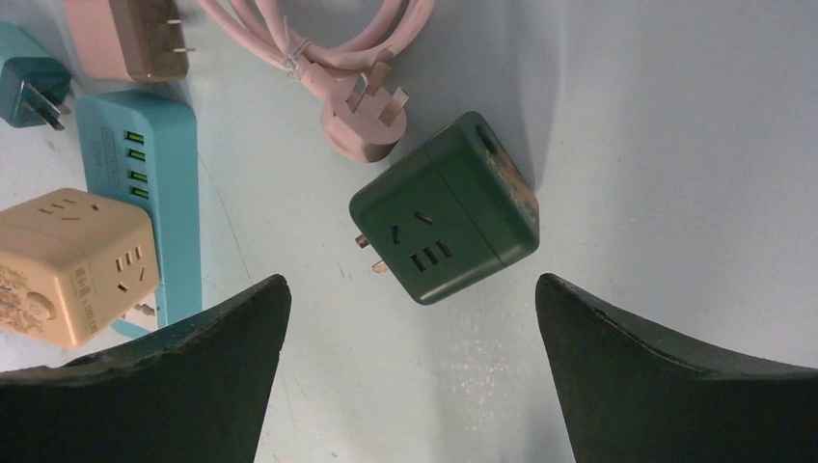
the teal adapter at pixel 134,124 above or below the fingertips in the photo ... above
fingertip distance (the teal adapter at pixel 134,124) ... 6.6 inches
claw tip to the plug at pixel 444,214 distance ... 1.1 inches
